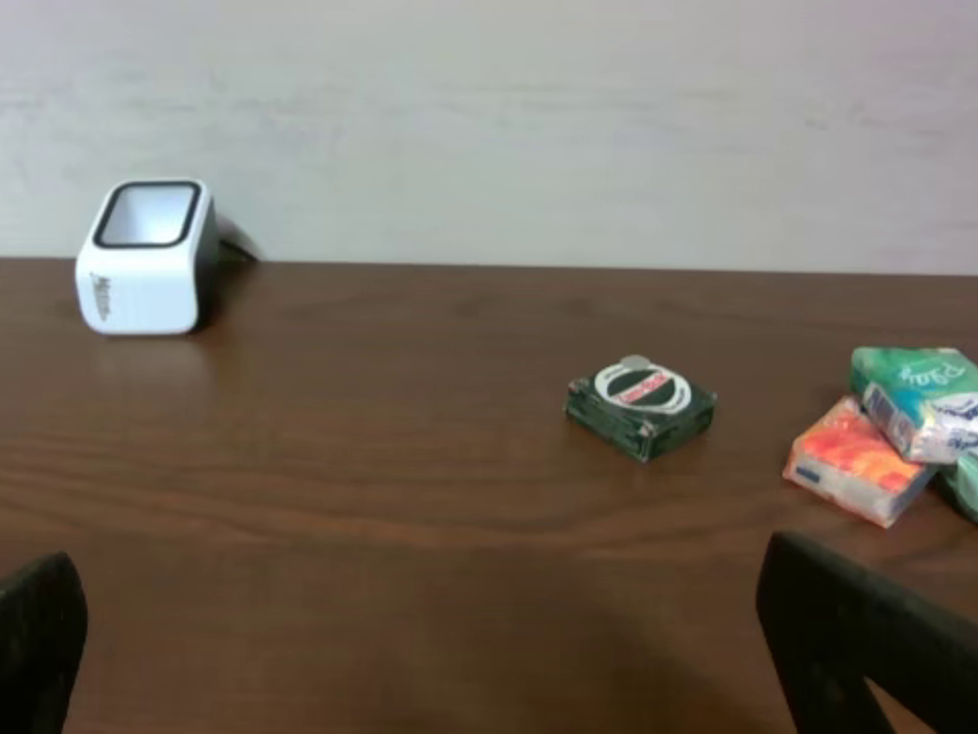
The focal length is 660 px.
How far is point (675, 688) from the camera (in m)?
0.258
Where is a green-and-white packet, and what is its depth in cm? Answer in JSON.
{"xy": [932, 404], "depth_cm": 32.6}
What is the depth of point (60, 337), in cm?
51.0
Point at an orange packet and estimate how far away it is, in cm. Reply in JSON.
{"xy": [856, 459], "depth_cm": 33.4}
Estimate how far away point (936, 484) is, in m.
0.351
